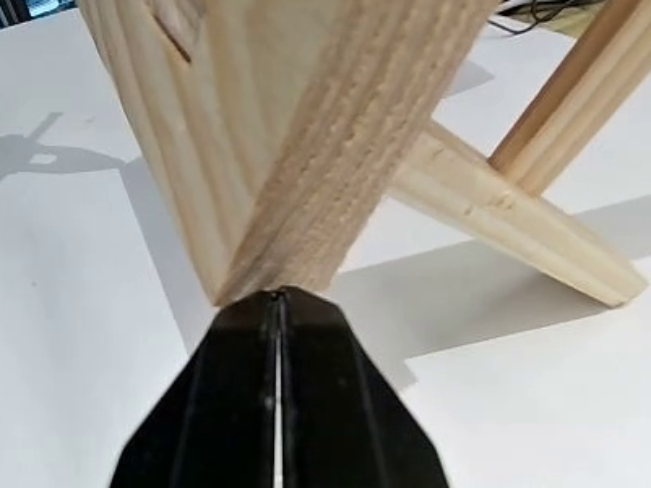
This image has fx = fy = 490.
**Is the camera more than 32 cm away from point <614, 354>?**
No

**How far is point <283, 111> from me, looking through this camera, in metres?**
Approximately 0.081 m

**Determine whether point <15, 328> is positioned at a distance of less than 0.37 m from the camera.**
Yes

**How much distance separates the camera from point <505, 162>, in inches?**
Approximately 7.2 in

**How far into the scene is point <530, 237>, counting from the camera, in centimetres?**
Approximately 18.9 cm

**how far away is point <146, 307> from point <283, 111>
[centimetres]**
Approximately 20.7 cm

